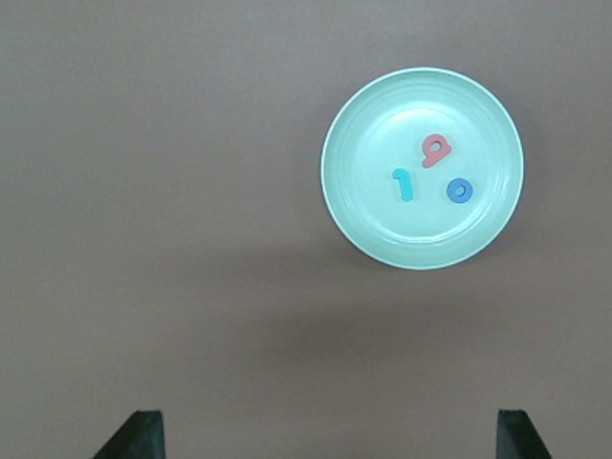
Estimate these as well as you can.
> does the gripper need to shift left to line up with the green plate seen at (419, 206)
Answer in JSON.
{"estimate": false}
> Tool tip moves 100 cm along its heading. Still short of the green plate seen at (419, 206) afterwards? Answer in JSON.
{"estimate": false}
